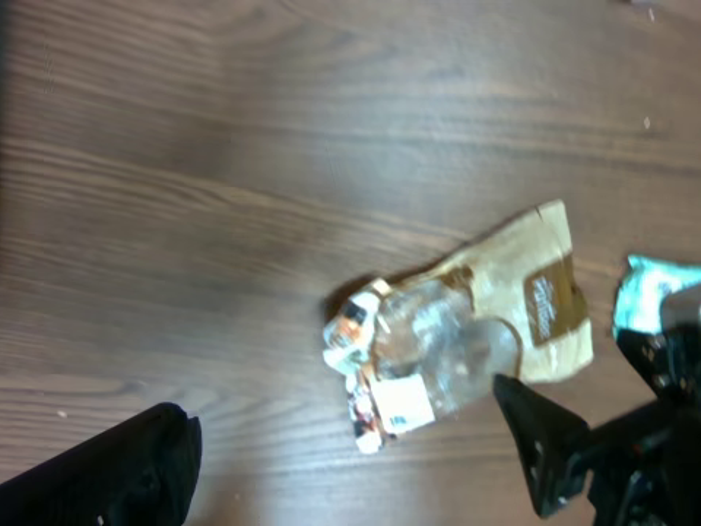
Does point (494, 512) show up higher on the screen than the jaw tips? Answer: No.
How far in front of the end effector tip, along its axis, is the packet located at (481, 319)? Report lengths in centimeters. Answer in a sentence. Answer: The forward offset of the packet located at (481, 319) from the gripper's fingertips along the approach axis is 25 cm.
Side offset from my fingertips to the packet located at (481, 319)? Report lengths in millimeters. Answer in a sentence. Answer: To line the gripper up with the packet located at (481, 319), it needs to move 48 mm right.
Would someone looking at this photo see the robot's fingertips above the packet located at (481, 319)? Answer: No.
